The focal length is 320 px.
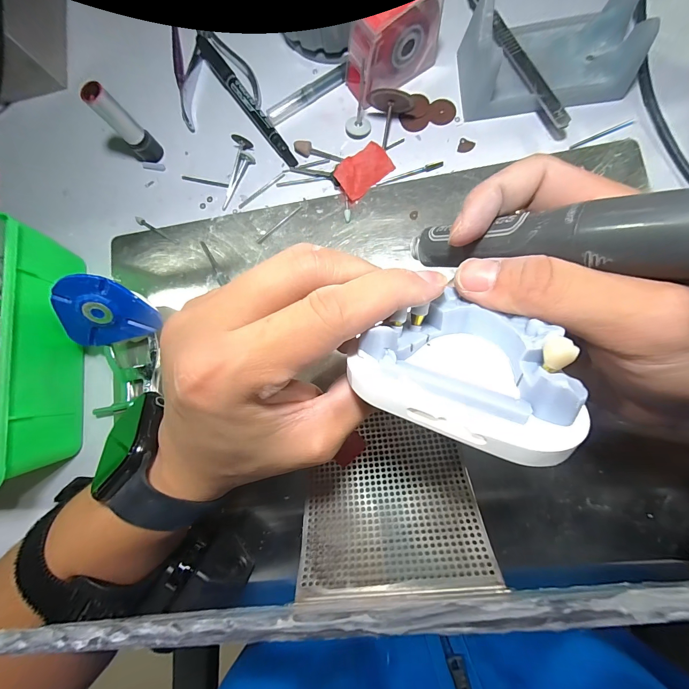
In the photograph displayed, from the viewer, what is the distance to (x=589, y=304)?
107mm

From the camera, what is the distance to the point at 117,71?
10.64 inches

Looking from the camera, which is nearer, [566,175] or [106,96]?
[566,175]

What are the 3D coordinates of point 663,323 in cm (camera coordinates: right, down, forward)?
(9.7, -0.6, 9.8)

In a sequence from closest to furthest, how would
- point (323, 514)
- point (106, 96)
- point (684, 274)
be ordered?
1. point (684, 274)
2. point (323, 514)
3. point (106, 96)

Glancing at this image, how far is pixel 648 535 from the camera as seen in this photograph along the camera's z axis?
0.189 metres

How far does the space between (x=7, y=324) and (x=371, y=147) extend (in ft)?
0.862

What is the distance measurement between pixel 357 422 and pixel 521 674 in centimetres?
20.3

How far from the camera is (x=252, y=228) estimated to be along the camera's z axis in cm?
24.8

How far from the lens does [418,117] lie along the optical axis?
242 mm

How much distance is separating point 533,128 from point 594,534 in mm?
273

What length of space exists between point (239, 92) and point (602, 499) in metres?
0.383

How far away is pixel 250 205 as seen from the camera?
0.251m

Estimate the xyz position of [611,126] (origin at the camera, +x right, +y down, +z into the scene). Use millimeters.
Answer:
(184, -150, 221)

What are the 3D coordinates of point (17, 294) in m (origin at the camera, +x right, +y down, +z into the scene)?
(-0.205, -0.031, 0.201)

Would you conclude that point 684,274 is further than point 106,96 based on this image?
No

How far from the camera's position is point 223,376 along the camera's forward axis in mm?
99

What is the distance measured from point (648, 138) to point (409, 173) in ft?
0.522

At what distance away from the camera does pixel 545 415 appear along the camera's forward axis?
100mm

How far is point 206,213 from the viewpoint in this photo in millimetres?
254

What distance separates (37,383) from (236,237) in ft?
0.541

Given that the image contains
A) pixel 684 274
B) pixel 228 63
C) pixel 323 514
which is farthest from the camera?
pixel 228 63

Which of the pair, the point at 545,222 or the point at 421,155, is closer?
the point at 545,222
